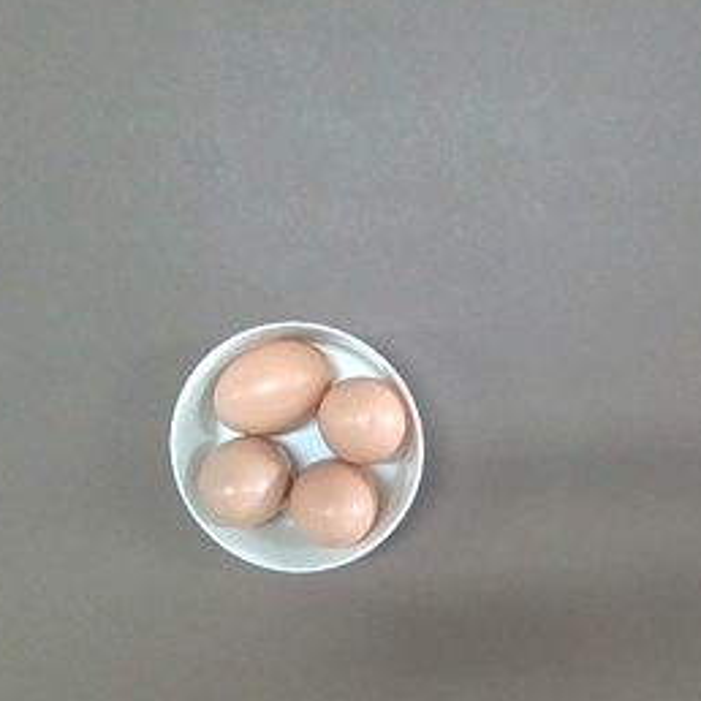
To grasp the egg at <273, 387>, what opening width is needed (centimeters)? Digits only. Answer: 5.2
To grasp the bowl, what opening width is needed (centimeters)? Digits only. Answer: 12.0
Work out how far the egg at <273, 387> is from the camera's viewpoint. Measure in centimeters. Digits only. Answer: 49.6
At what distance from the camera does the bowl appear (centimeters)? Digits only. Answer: 50.8
